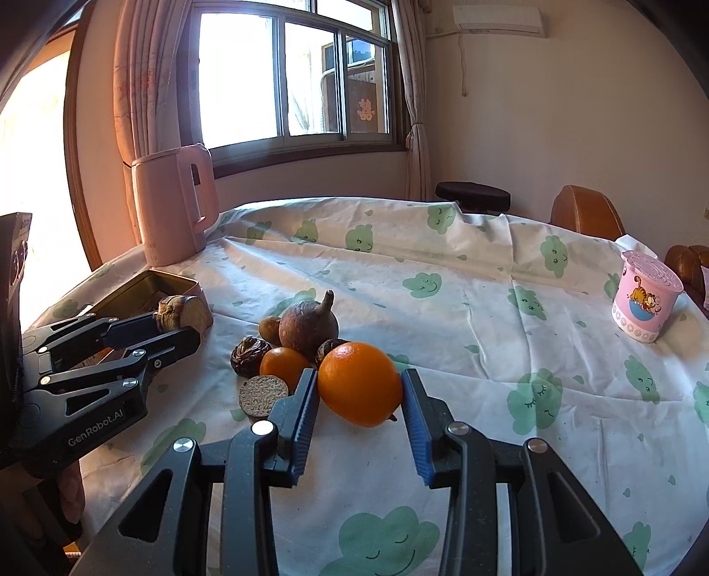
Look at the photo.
Prompt: In this image, is point (524,222) over 20 centimetres away from the camera?
Response: yes

Prompt: Which of point (361,280) or point (322,491) is the shorter distance from the camera?
Response: point (322,491)

Prompt: How far is point (480,345) from where the picture was taken? Roughly is fine. Say it as you would aloud.
Response: twenty-two centimetres

